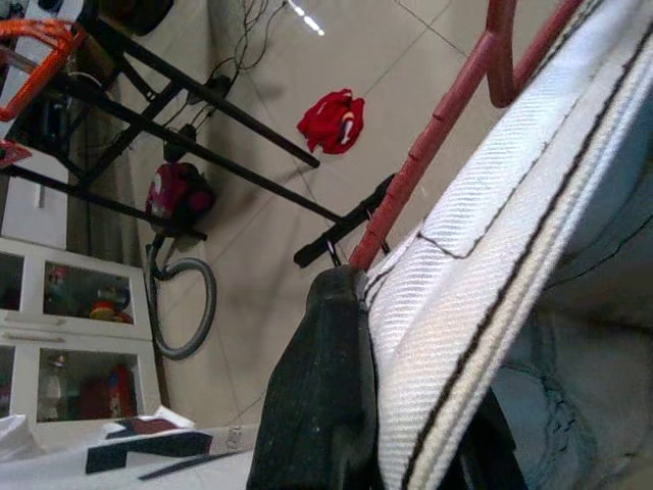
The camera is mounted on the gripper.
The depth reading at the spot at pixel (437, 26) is 104 centimetres.
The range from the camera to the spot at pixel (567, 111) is 7 centimetres.
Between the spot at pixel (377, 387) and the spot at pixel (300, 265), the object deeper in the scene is the spot at pixel (300, 265).
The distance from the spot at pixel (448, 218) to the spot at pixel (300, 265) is 104 centimetres.
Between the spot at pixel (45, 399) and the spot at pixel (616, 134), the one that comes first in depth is the spot at pixel (616, 134).
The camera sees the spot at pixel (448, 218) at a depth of 7 centimetres.
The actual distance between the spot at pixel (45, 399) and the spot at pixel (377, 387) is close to 133 centimetres.
